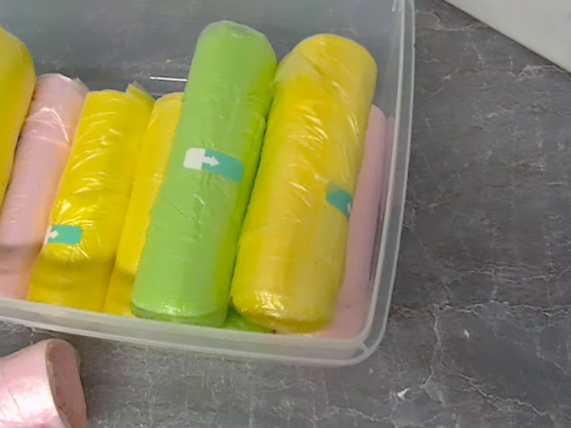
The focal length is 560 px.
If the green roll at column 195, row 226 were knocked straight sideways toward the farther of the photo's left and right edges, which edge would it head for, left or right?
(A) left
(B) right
B
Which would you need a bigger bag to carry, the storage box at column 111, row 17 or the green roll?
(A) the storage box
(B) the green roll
A
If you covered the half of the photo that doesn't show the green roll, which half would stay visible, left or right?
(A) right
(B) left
B
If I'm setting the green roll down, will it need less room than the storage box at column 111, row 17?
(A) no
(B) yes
B
